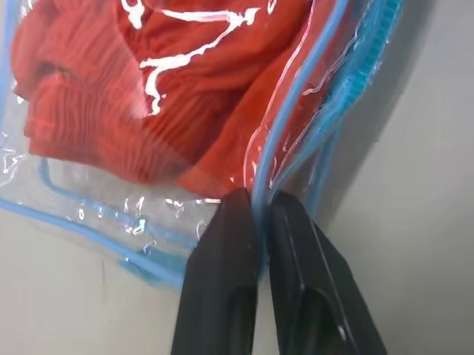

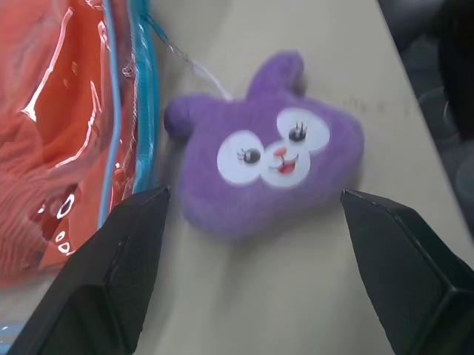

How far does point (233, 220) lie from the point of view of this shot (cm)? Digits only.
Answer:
13.9
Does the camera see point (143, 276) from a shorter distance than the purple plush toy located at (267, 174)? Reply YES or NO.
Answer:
YES
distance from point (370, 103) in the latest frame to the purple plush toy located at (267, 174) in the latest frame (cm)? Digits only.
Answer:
9.7
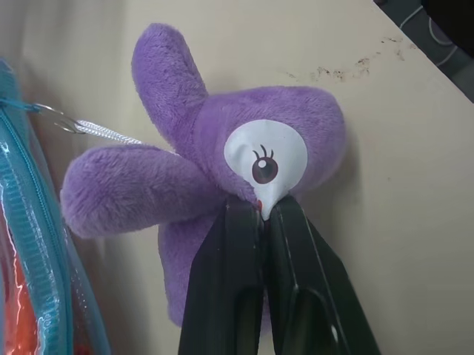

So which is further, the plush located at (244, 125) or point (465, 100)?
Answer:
point (465, 100)
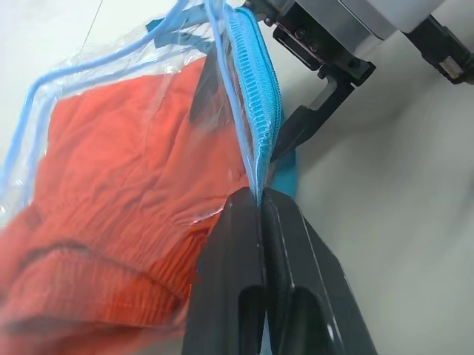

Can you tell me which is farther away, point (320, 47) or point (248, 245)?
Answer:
point (320, 47)
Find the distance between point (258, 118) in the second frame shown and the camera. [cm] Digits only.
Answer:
15.0
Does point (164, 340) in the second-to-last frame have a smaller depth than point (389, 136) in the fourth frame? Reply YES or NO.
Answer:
YES
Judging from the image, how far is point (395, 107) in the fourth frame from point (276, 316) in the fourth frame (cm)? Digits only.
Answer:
18.9
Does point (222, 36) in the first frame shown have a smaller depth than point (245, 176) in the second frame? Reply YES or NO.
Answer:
YES
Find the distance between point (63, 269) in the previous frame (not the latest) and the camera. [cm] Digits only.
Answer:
12.8
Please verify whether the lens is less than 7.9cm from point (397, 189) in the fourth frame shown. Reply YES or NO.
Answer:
NO
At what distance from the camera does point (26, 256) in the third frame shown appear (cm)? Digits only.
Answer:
12.1
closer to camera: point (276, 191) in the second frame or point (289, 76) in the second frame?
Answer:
point (276, 191) in the second frame
